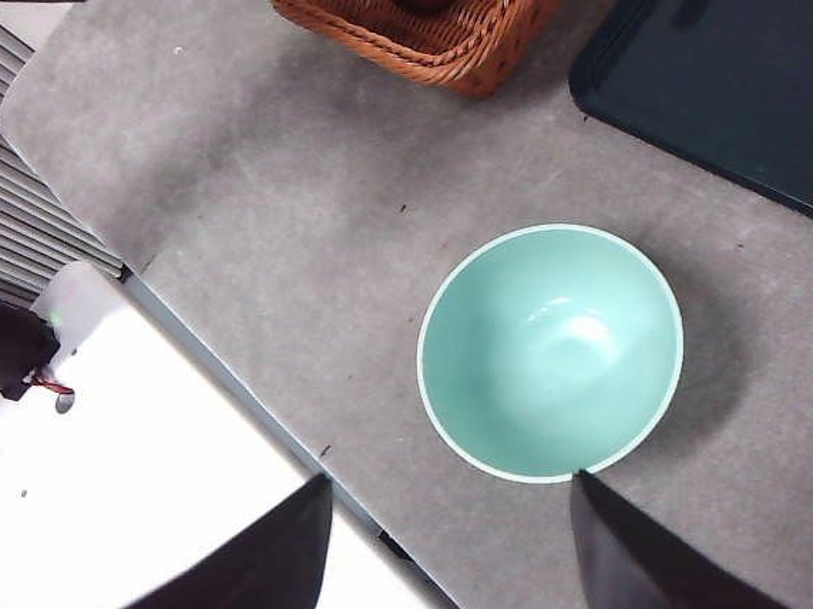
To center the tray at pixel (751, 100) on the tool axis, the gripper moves 6.2 in right and 2.6 in up.
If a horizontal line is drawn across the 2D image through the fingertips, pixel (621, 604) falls below it.
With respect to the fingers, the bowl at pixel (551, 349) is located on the right.
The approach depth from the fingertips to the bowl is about 8.2 in.
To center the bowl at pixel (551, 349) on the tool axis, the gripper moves 2.1 in right and 2.1 in down.
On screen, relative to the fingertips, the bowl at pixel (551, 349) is higher.
